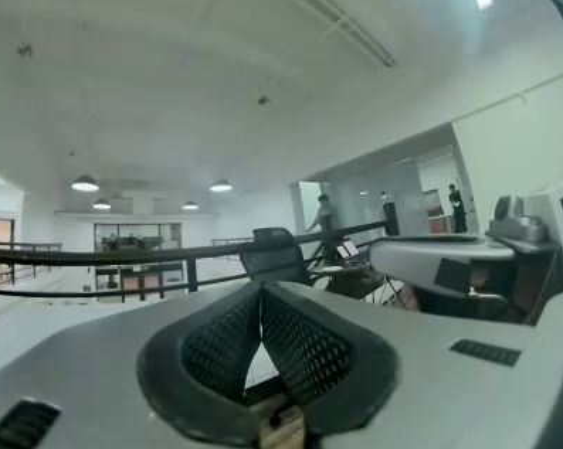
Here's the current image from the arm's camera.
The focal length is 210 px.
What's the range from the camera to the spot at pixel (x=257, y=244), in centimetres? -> approximately 148.7 cm
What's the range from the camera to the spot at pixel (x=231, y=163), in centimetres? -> approximately 599.9 cm
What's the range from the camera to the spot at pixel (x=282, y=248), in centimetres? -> approximately 160.8 cm
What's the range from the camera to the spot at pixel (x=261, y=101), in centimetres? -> approximately 259.2 cm
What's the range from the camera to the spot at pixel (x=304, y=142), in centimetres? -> approximately 432.1 cm
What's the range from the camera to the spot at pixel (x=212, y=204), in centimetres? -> approximately 675.1 cm
